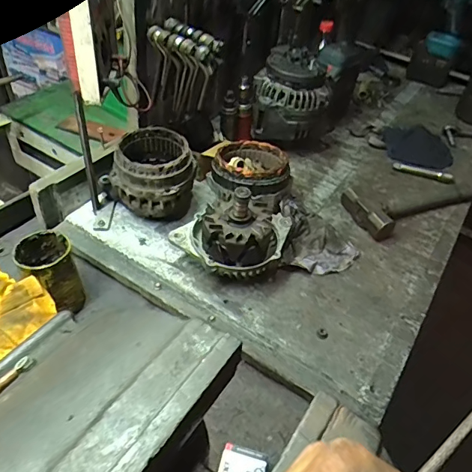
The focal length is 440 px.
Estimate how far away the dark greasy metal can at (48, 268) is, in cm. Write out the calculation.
Opposite edges: (20, 240), (84, 304)
Actual size ~ 13.0 cm
Size in the image = sqrt((84 - 20)**2 + (304 - 240)**2) = 91 px
Depth = focal length * actual size / size in the image = 440 * 13.0 / 91 = 62.9 cm
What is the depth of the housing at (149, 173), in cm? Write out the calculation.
Opposite edges: (149, 126), (149, 219)
Actual size ~ 15.8 cm
Size in the image = 219 - 126 = 93 px
Depth = focal length * actual size / size in the image = 440 * 15.8 / 93 = 74.8 cm
